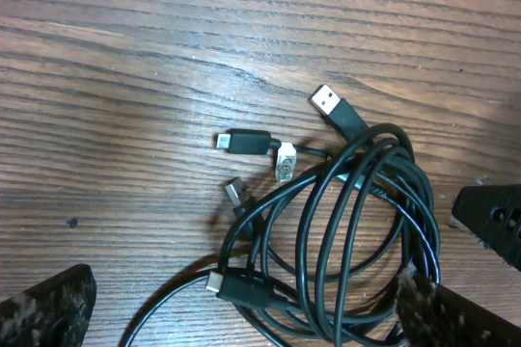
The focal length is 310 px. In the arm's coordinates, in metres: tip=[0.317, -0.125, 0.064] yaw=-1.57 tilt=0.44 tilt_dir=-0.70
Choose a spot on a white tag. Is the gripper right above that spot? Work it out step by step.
White tag: pixel (286, 161)
Where the gripper would land: (208, 220)
Offset right in the picture ≈ 0.041 m
Offset up in the picture ≈ 0.031 m
Picture right, in the arm's axes = (cos(yaw), sin(yaw)) = (cos(-1.57), sin(-1.57)) = (0.001, -1.000)
Picture up, in the arm's axes = (-sin(yaw), cos(yaw)) = (1.000, 0.001)
Move = offset right × picture right + offset up × picture up = 0.041 × (0.001, -1.000) + 0.031 × (1.000, 0.001) = (0.031, -0.041) m
Target = tip + move = (0.317, -0.125) + (0.031, -0.041) = (0.348, -0.166) m
Length of the move = √(0.031² + (-0.041)²) = 0.051 m
Lined up (within 0.02 m)? 0.051 ≥ 0.02, so no
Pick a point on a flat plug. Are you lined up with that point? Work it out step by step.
Flat plug: pixel (337, 104)
Where the gripper would land: (208, 220)
Offset right in the picture ≈ 0.069 m
Offset up in the picture ≈ 0.062 m
Picture right, in the arm's axes = (cos(yaw), sin(yaw)) = (cos(-1.57), sin(-1.57)) = (0.001, -1.000)
Picture up, in the arm's axes = (-sin(yaw), cos(yaw)) = (1.000, 0.001)
Move = offset right × picture right + offset up × picture up = 0.069 × (0.001, -1.000) + 0.062 × (1.000, 0.001) = (0.062, -0.069) m
Target = tip + move = (0.317, -0.125) + (0.062, -0.069) = (0.379, -0.194) m
Length of the move = √(0.062² + (-0.069)²) = 0.093 m
Lined up (within 0.02 m)? 0.093 ≥ 0.02, so no
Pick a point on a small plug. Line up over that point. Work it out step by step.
Small plug: pixel (245, 143)
Where the gripper would land: (208, 220)
Offset right in the picture ≈ 0.018 m
Offset up in the picture ≈ 0.041 m
Picture right, in the arm's axes = (cos(yaw), sin(yaw)) = (cos(-1.57), sin(-1.57)) = (0.001, -1.000)
Picture up, in the arm's axes = (-sin(yaw), cos(yaw)) = (1.000, 0.001)
Move = offset right × picture right + offset up × picture up = 0.018 × (0.001, -1.000) + 0.041 × (1.000, 0.001) = (0.041, -0.018) m
Target = tip + move = (0.317, -0.125) + (0.041, -0.018) = (0.358, -0.143) m
Length of the move = √(0.041² + (-0.018)²) = 0.045 m
Lined up already (within 0.02 m)? 0.045 ≥ 0.02, so no
